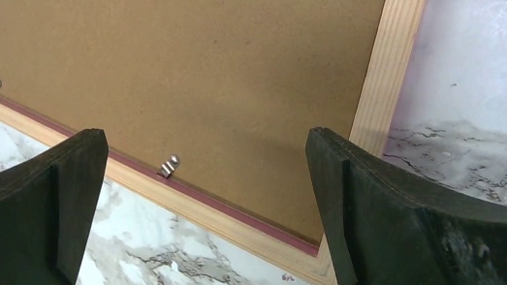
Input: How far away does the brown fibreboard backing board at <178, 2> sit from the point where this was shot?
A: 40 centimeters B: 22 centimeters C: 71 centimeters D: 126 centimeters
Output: B: 22 centimeters
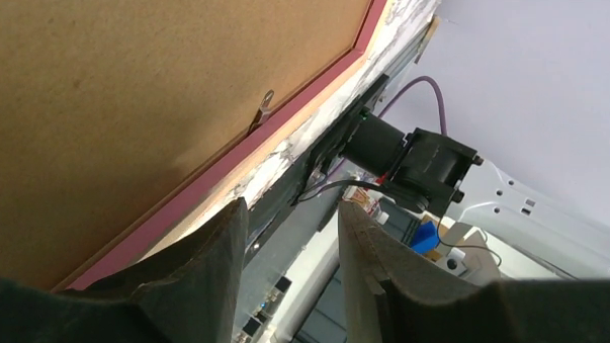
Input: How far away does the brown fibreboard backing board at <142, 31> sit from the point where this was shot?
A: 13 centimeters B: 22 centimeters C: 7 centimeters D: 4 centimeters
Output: C: 7 centimeters
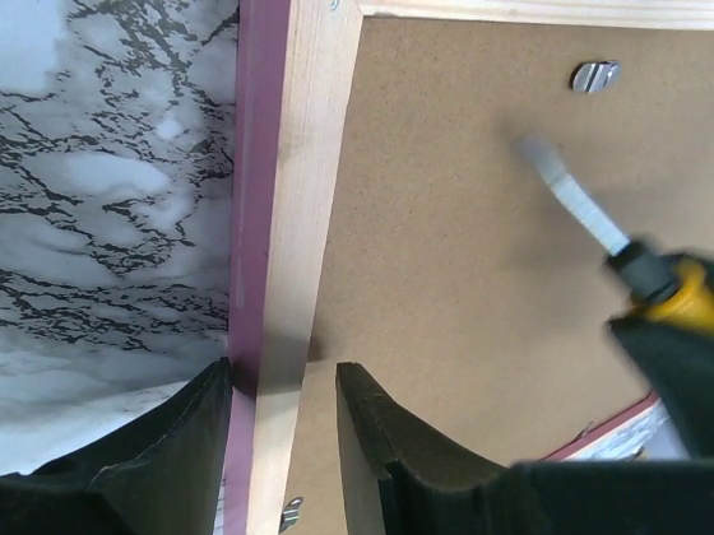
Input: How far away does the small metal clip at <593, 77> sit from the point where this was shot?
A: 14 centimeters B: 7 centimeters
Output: A: 14 centimeters
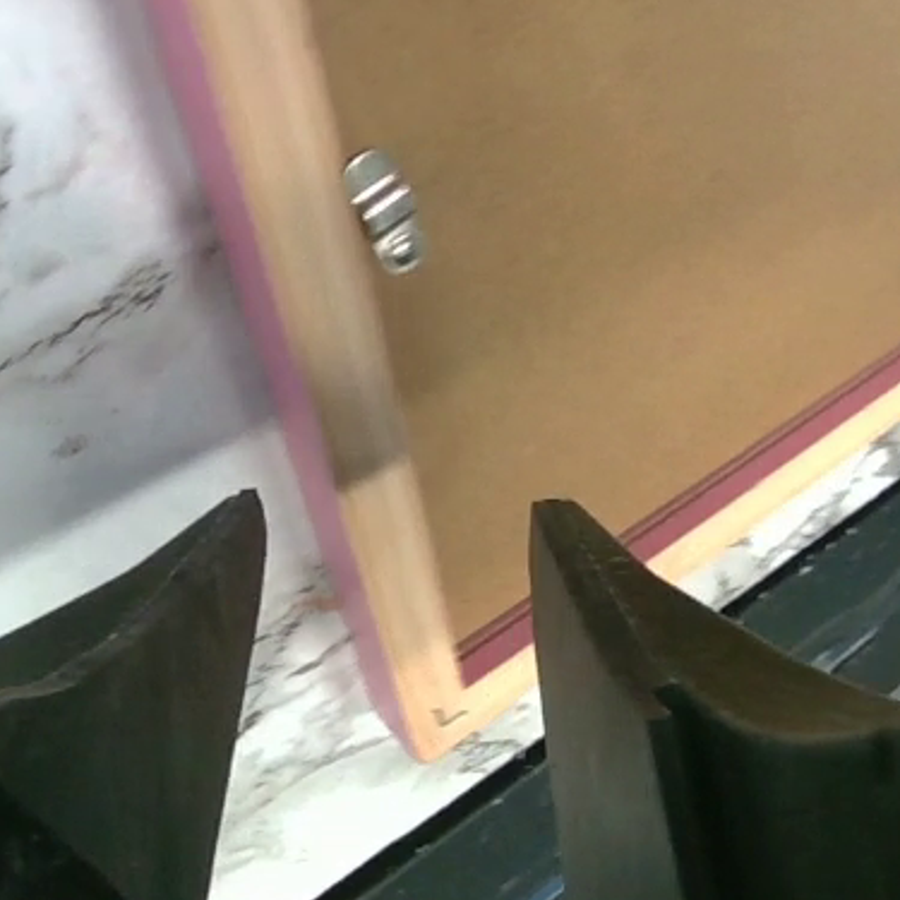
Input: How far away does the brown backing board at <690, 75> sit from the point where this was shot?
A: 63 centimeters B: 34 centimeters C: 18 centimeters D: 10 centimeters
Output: C: 18 centimeters
